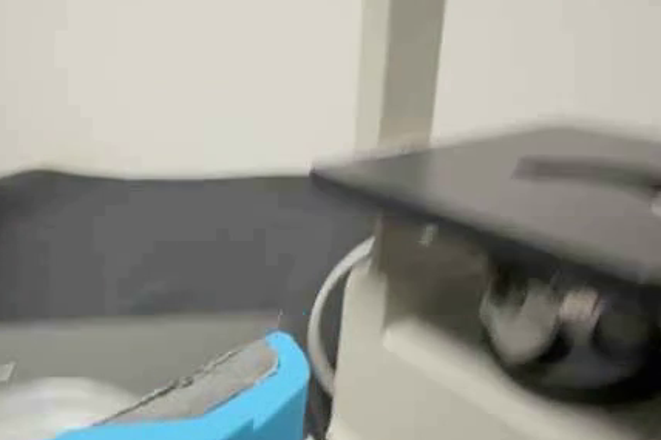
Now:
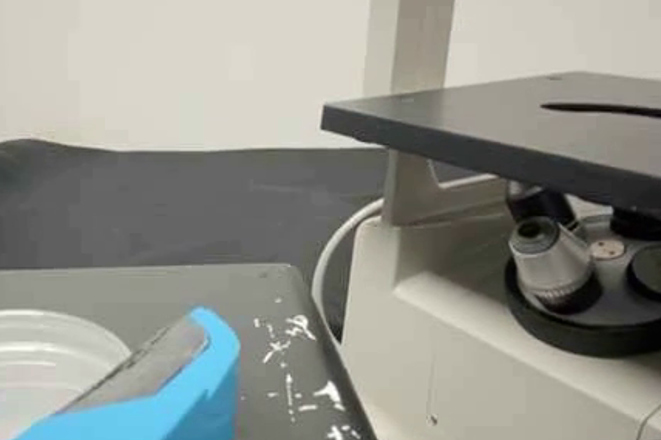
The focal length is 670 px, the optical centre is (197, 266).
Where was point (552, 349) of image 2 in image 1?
[525, 400]
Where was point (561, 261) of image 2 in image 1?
[529, 323]
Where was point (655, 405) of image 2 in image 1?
out of view
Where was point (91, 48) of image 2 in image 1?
[104, 82]
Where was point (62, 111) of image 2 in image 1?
[75, 142]
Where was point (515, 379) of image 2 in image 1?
[490, 431]
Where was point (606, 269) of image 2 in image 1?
[574, 330]
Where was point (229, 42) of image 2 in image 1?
[237, 75]
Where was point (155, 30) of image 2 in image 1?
[165, 64]
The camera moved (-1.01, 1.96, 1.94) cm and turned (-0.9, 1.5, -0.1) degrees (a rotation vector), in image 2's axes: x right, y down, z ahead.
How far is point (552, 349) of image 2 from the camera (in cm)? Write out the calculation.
Same point in image 1: (525, 400)
Lens distortion: small
Without the rotation = (525, 400) rotated by (0.9, -1.5, 0.1) degrees = (502, 388)
Disparity in x = 502 − 552 = -50 px
Pixels from centre = 502 − 197 = 305 px
Depth = (focal length × move right − pixels from centre × move ahead) ÷ disparity = (670 × (-1.01) − 305 × 1.94) ÷ (-50) = (-676.7 − 591.7) ÷ (-50) = -1268.4 ÷ (-50) = 25.4 cm
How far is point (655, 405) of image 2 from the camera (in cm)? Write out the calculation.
Same point in image 1: out of view, so can't triangulate
Depth by eye ≈ 22.4 cm
